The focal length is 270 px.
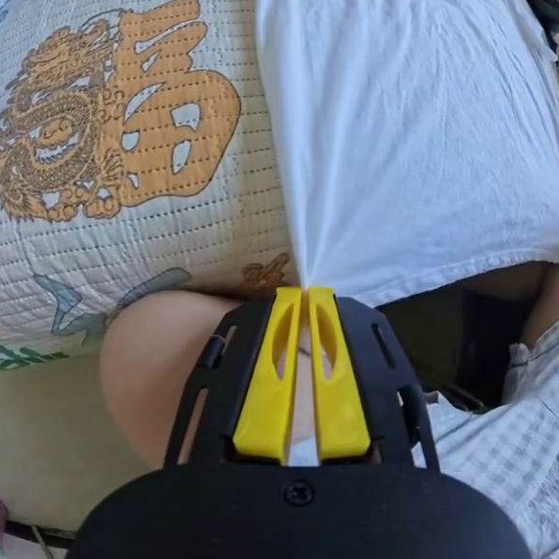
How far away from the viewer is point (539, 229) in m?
0.279

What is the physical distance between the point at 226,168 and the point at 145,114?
0.069 m

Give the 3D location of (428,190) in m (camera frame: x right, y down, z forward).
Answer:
(0.134, -0.082, 0.212)

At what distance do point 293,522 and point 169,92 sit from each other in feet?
0.721

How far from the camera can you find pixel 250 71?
6.37 inches

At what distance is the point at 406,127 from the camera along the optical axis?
0.196 m

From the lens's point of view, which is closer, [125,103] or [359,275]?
[125,103]

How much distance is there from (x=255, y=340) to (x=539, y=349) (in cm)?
48.7

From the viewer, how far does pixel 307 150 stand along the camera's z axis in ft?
0.587

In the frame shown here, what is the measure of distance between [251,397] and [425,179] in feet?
0.756

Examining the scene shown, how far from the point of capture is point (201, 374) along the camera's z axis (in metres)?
0.081

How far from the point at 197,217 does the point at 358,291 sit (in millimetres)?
148

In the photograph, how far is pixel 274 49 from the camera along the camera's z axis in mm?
161

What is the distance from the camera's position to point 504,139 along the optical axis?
0.226 metres

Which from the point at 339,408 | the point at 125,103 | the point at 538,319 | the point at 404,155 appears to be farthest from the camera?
the point at 538,319

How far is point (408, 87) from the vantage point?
0.628ft

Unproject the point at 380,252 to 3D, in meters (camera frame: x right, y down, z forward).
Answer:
(0.087, -0.024, 0.221)

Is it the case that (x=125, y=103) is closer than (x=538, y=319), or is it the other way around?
(x=125, y=103)

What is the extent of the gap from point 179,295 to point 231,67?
167 millimetres

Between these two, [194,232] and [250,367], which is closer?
[250,367]

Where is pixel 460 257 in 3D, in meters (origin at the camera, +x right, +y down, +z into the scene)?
(0.203, -0.025, 0.258)

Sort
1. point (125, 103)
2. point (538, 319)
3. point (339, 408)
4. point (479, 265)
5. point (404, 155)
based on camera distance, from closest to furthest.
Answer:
point (339, 408)
point (125, 103)
point (404, 155)
point (479, 265)
point (538, 319)

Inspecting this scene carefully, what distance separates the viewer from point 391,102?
0.190m
